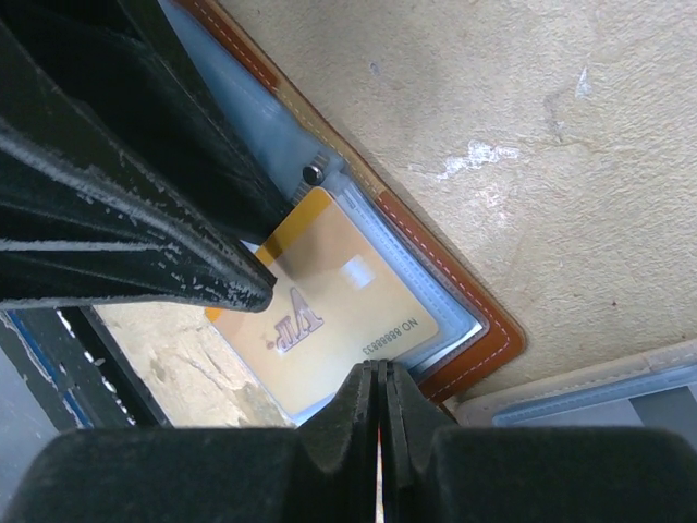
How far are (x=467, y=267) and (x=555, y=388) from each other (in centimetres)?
4.0

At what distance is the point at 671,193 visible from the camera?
0.09 metres

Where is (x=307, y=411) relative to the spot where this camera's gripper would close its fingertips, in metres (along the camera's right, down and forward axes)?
(-0.025, 0.028, 0.032)

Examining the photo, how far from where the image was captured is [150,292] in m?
0.13

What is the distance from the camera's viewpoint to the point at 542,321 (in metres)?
0.12

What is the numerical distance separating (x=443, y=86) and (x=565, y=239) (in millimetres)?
48

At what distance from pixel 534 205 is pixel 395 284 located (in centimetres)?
4.6

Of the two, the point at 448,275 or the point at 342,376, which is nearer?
the point at 448,275

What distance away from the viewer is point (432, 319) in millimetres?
136

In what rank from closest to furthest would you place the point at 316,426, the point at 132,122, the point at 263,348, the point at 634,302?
the point at 316,426, the point at 634,302, the point at 132,122, the point at 263,348

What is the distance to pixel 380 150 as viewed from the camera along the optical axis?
13.2 centimetres

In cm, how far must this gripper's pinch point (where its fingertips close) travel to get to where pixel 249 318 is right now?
5.6

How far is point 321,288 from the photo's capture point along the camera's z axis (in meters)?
0.15

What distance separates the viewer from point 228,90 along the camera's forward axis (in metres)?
0.15

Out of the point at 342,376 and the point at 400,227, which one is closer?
the point at 400,227

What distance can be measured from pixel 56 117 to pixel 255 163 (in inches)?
2.25

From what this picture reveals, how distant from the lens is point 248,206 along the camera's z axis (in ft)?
0.48

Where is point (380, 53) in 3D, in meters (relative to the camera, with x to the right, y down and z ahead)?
(0.008, -0.053, 0.122)

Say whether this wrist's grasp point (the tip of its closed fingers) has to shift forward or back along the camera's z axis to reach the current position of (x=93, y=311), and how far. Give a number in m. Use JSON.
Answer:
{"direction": "forward", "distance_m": 0.132}

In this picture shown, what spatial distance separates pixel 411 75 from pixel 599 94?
4.5cm

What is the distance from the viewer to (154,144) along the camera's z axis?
13.1 cm

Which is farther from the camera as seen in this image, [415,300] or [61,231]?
[415,300]

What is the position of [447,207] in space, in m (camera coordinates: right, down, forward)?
(0.027, -0.015, 0.126)

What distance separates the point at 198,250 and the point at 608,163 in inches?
3.81

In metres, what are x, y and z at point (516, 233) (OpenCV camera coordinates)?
(0.043, -0.007, 0.117)

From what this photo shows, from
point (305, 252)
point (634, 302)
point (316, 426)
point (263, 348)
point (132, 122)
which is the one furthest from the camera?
point (263, 348)

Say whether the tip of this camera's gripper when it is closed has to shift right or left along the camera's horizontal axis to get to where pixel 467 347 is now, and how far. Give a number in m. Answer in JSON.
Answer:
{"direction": "right", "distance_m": 0.024}
